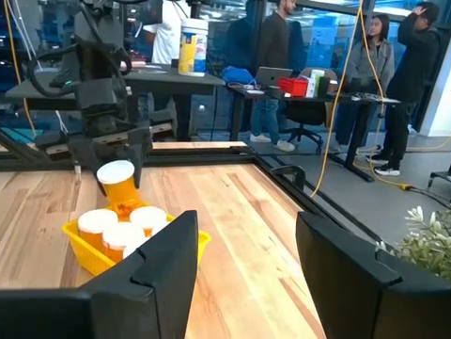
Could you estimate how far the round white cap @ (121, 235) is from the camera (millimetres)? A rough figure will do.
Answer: Maybe 343 mm.
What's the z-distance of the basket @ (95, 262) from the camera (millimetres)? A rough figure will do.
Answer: Maybe 349 mm.
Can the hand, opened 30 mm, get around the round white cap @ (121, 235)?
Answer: nope
